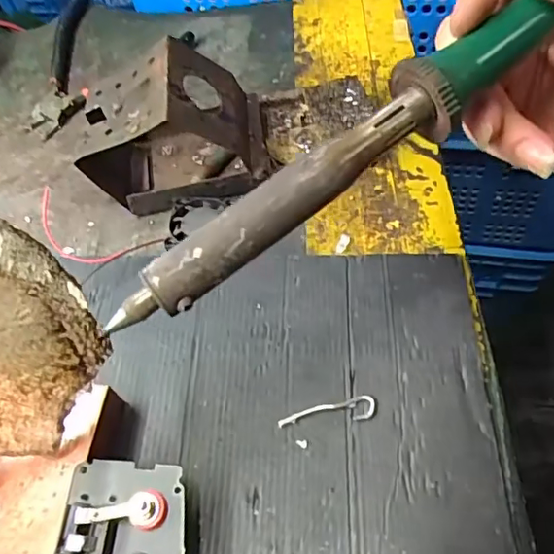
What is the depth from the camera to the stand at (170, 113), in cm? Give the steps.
Edges: (95, 184), (238, 82)
True span across the line of sight: about 11.0 cm
Apparent span = sqrt((238 - 95)^2 + (184 - 82)^2) = 176 px
Focal length: about 560 px
Depth = focal length * true span / apparent span = 560 * 11.0 / 176 = 35.0 cm
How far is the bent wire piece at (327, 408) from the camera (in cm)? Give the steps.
Edges: (278, 427), (377, 403)
True span across the line of sight: about 5.0 cm
Apparent span = sqrt((377 - 278)^2 + (427 - 403)^2) = 102 px
Depth = focal length * true span / apparent span = 560 * 5.0 / 102 = 27.5 cm
